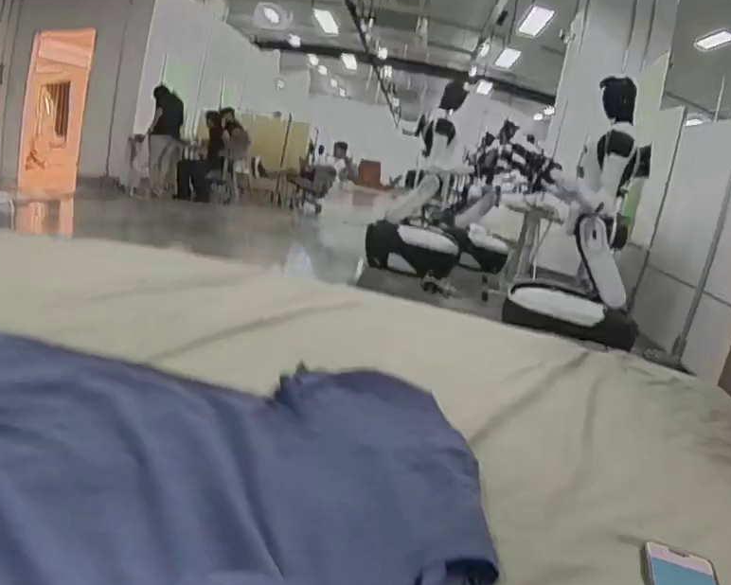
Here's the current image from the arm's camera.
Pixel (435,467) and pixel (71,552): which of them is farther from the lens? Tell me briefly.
Between pixel (435,467) and pixel (71,552), the object deeper in the scene is pixel (435,467).
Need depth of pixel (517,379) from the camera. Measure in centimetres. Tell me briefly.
Pixel (517,379) lies at roughly 82.5 centimetres from the camera.
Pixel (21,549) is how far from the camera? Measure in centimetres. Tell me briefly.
Measured from the camera, pixel (21,549) is 26.8 centimetres away.
